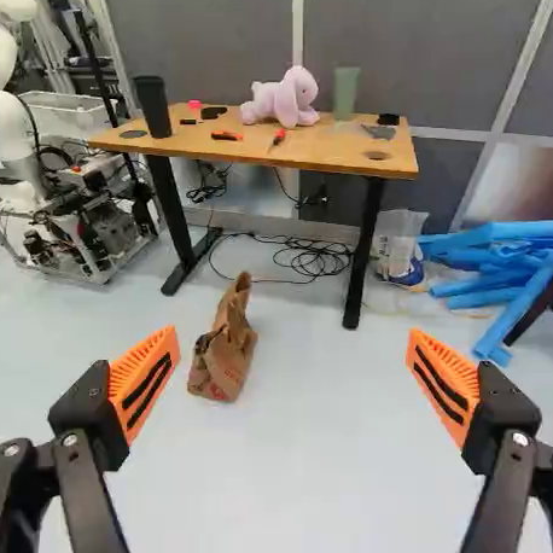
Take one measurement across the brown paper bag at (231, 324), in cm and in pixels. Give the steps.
Actual size ≈ 44.7 cm
Edges: (210, 397), (246, 273)
Apparent size = √((246 − 210)² + (397 − 273)²) = 129 px
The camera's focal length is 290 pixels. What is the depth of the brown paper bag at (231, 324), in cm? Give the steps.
Depth = focal length × actual size ÷ apparent size = 290 × 44.7 ÷ 129 = 100.5 cm
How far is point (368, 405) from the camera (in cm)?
100.4
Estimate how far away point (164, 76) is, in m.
1.34
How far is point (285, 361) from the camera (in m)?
1.13
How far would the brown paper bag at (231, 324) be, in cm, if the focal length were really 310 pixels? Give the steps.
Depth = focal length × actual size ÷ apparent size = 310 × 44.7 ÷ 129 = 107.4 cm
